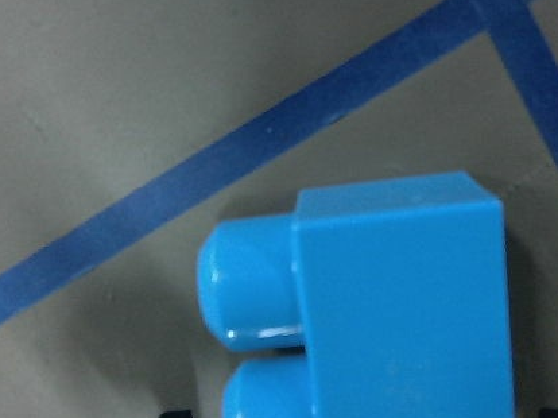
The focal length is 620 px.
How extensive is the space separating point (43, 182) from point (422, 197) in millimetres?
84

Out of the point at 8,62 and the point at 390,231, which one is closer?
the point at 390,231

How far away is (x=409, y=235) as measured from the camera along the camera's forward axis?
0.110 metres

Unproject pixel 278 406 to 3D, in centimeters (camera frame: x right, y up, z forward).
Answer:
(0.0, -4.0, 12.8)

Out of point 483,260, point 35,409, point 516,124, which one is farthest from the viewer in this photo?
point 35,409

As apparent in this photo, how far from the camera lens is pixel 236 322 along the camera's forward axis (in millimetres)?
125

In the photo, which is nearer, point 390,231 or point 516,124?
point 390,231

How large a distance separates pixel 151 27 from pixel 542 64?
8.4 centimetres

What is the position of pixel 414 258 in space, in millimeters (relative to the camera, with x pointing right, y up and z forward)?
(24, -9, 111)

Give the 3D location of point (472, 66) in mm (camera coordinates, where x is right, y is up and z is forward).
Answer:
(42, 31, 132)

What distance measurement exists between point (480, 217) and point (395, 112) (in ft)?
0.122

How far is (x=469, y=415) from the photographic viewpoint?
11.7 centimetres

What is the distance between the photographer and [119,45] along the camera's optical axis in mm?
136

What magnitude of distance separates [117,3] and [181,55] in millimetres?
17

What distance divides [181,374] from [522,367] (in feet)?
0.270

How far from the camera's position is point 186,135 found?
14.0cm

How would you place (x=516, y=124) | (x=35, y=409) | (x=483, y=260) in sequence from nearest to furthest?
(x=483, y=260) → (x=516, y=124) → (x=35, y=409)

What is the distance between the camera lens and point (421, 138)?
0.137m

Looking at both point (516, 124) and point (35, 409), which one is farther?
point (35, 409)

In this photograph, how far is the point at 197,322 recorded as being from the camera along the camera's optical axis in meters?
0.150

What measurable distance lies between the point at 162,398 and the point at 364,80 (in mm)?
90

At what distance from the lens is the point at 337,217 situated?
0.112m

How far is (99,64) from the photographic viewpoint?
13.8 cm
